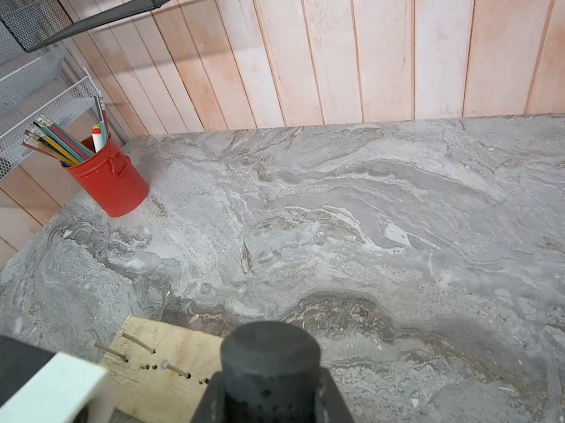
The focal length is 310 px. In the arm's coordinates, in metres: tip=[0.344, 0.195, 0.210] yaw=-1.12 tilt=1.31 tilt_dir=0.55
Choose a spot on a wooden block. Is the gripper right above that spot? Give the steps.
Wooden block: pixel (154, 394)
Where the gripper would land: (274, 388)
Error right in the picture ≈ -0.169 m
Error up in the picture ≈ 0.064 m
Picture right, in the arm's axes = (cos(yaw), sin(yaw)) = (cos(-1.12), sin(-1.12)) = (0.436, -0.900)
Picture up, in the arm's axes = (-sin(yaw), cos(yaw)) = (0.900, 0.436)
Move = error right × picture right + error up × picture up = -0.169 × (0.436, -0.900) + 0.064 × (0.900, 0.436) = (-0.016, 0.180) m
Goal = tip + move = (0.344, 0.195) + (-0.016, 0.180) = (0.328, 0.375) m
Length of the move = √((-0.016)² + 0.180²) = 0.181 m
Lined up (within 0.02 m)? 0.181 ≥ 0.02, so no
